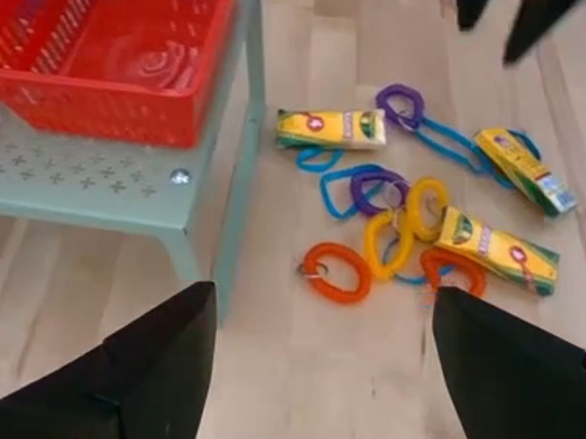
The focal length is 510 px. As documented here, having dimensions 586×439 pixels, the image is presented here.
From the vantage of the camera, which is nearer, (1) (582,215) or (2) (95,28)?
(2) (95,28)

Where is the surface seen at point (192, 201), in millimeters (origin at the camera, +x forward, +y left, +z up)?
(251, 51, 9)

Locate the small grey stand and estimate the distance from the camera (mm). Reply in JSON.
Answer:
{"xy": [84, 189], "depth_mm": 251}

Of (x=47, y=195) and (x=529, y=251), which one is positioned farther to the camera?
(x=529, y=251)

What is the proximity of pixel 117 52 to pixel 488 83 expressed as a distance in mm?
373

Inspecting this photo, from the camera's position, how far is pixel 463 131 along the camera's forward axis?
479mm

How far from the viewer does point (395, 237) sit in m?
0.41

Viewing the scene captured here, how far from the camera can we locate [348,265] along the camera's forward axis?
0.40 metres

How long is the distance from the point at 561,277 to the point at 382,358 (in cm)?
16.4

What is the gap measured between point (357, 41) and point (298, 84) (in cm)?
9.1

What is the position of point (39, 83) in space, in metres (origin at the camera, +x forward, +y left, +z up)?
(0.212, 0.110, 0.059)

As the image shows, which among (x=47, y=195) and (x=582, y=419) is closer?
(x=582, y=419)

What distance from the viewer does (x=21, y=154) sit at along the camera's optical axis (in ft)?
0.85

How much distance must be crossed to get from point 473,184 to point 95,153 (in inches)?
12.67

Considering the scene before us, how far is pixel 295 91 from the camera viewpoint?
0.49m

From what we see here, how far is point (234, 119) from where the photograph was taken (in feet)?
1.55

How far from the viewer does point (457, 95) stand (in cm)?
50.3

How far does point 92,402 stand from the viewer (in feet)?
0.19
